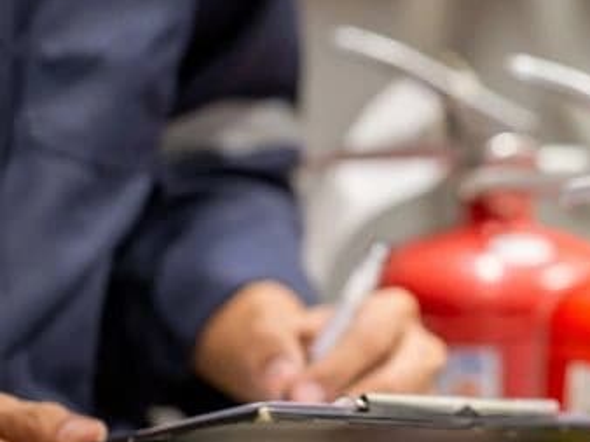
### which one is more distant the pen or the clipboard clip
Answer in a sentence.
Checking the pen against the clipboard clip, the farther from the camera turns out to be the pen.

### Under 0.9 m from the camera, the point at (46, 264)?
no

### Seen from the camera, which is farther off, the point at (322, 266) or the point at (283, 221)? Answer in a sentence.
Comparing how far the point at (322, 266) and the point at (283, 221) are from the camera, the farther is the point at (322, 266).

